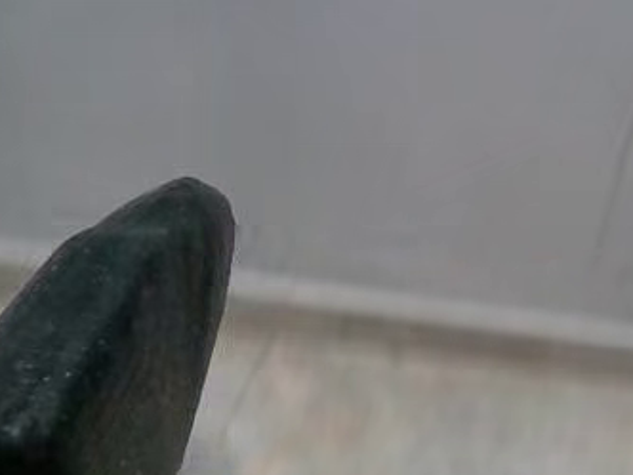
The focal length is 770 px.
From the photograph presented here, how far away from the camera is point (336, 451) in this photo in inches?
38.90

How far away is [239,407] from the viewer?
40.70 inches

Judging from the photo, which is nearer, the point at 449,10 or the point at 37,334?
the point at 37,334

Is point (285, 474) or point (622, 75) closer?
point (622, 75)

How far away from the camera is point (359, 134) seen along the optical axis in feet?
2.962

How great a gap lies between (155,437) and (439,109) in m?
0.821

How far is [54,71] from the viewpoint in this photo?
0.913 meters

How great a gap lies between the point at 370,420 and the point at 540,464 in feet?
0.740

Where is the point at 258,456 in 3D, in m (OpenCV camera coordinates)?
(-0.068, 0.267, 0.981)

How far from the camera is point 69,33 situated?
2.899ft

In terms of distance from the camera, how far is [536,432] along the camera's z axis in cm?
101.9

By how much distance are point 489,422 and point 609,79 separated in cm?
48.1

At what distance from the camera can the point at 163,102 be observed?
3.004 feet

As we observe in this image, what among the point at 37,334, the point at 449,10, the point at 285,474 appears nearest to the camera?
the point at 37,334

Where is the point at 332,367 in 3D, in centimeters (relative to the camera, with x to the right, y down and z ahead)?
(2.5, 17.9, 109.3)

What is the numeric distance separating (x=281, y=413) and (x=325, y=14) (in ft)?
1.684

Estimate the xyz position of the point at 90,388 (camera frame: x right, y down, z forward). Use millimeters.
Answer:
(-18, 12, 64)

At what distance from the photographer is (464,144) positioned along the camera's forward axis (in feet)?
2.922

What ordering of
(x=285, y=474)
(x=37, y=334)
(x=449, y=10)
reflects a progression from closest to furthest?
(x=37, y=334) < (x=449, y=10) < (x=285, y=474)

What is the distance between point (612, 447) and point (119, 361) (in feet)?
3.468

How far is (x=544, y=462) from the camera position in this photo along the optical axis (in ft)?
3.226

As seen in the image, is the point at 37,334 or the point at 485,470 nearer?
the point at 37,334
